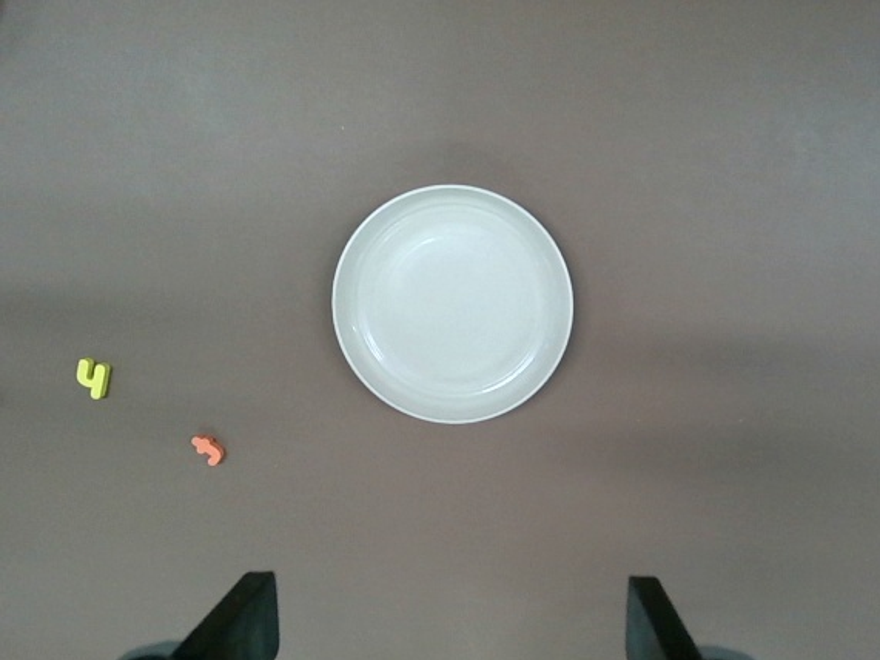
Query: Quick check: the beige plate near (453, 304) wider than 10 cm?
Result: Yep.
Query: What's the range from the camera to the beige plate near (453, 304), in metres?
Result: 0.512 m.
